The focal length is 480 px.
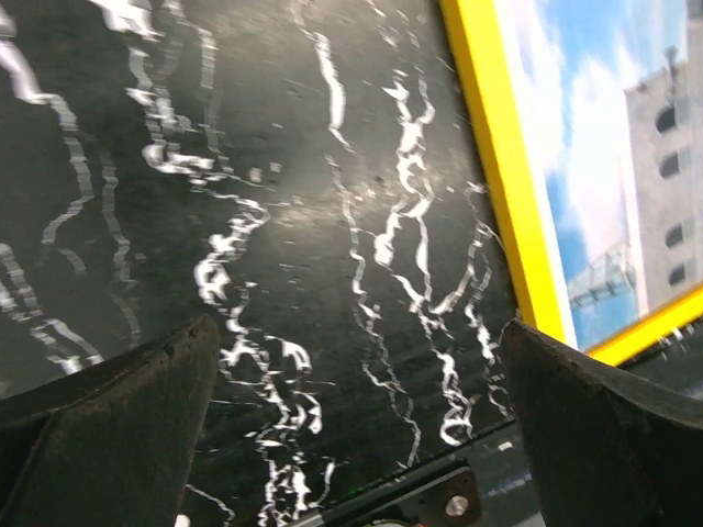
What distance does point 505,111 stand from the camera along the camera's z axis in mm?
278

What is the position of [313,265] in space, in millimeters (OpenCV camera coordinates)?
(-23, 1, 293)

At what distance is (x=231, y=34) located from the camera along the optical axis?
239mm

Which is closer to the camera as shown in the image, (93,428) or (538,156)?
(93,428)

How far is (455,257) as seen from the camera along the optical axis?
322 millimetres

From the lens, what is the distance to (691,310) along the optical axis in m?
0.387

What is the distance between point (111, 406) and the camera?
0.288 feet

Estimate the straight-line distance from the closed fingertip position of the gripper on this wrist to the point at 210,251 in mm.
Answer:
150

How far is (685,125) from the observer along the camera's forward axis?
0.328 metres

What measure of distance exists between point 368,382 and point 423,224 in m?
0.118

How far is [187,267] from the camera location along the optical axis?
0.271m

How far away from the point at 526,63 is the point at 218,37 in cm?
17.5

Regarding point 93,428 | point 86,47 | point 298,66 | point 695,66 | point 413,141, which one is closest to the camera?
point 93,428

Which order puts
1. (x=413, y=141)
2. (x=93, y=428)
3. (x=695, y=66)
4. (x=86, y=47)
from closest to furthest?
(x=93, y=428) < (x=86, y=47) < (x=413, y=141) < (x=695, y=66)

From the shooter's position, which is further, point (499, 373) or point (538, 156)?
point (499, 373)

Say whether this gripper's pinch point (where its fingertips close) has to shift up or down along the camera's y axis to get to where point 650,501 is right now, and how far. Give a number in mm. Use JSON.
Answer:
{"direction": "down", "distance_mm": 17}

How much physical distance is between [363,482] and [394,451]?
0.035m

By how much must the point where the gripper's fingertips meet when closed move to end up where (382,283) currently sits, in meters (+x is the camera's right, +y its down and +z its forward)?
(0.018, -0.006, 0.163)

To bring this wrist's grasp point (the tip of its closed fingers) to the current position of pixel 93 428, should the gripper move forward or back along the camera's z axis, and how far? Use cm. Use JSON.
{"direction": "back", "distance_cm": 6.7}

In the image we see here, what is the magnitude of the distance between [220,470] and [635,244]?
34.4 centimetres

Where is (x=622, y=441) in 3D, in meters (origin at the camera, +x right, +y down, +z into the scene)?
(0.046, 0.030, 0.078)

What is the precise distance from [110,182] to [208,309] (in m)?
0.087

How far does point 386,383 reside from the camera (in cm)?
34.0

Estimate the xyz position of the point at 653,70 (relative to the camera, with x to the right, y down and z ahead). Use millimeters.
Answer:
(199, -127, 305)

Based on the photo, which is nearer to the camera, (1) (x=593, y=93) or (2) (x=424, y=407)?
(1) (x=593, y=93)

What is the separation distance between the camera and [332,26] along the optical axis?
25.2cm

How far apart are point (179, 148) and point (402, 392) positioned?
0.222 metres
